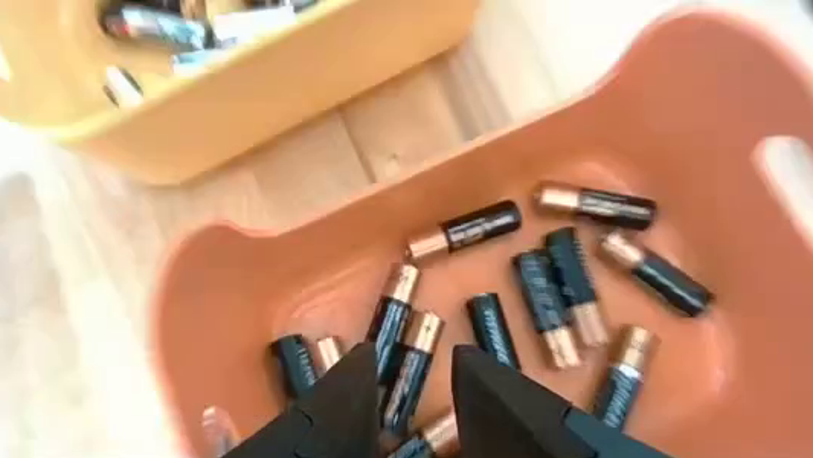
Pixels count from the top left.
Input: Where the orange tray at (x=749, y=402) is the reference, is the yellow tray at (x=211, y=113) right or left of it in the photo?
(A) right (B) left
Output: (B) left
Input: In the wrist camera's frame, what's the left/right, up/down and forward/back translation from the orange tray at (x=749, y=402) to the dark Duracell battery at (x=655, y=272)?
(A) right: 3 cm; down: 5 cm; forward: 1 cm (B) right: 3 cm; up: 5 cm; forward: 1 cm (C) left: 3 cm; down: 5 cm; forward: 1 cm (D) left: 3 cm; up: 5 cm; forward: 1 cm
Output: (D) left: 3 cm; up: 5 cm; forward: 1 cm
Input: Against the dark Duracell battery at (x=655, y=272), is the yellow tray at (x=211, y=113) down or up in the picture?
(A) down (B) up
Output: (B) up
Input: Gripper stays still; the black cylindrical battery at (x=292, y=351) moves. Left or right in the image to align?
(A) right (B) left
Output: (A) right
Input: In the image, to move the yellow tray at (x=211, y=113) to the black cylindrical battery at (x=292, y=351), is the direction down or up?
(A) up (B) down
Output: (B) down
